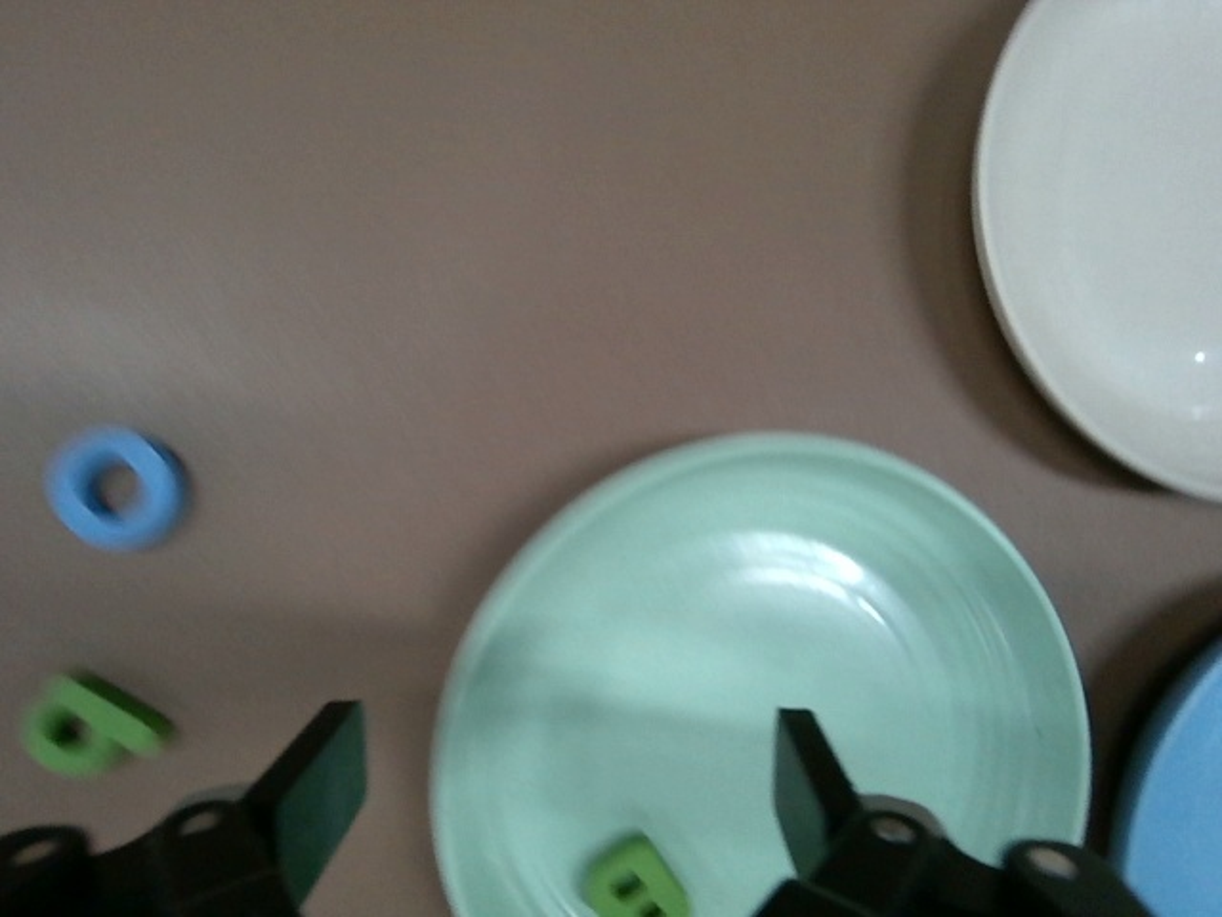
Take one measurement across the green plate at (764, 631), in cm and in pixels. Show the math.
Physical span ≈ 18.5 cm
Opposite edges: (434, 741), (1054, 607)
Span in the image = √((1054 - 434)² + (741 - 607)²) = 634 px
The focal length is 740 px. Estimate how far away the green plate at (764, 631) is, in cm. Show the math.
Depth = focal length · physical span / span in the image = 740 · 18.5 / 634 = 21.6 cm
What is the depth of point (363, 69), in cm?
22.2
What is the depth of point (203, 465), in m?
0.22
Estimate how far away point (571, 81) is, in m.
0.23
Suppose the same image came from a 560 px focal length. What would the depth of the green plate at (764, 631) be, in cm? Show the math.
Depth = focal length · physical span / span in the image = 560 · 18.5 / 634 = 16.3 cm
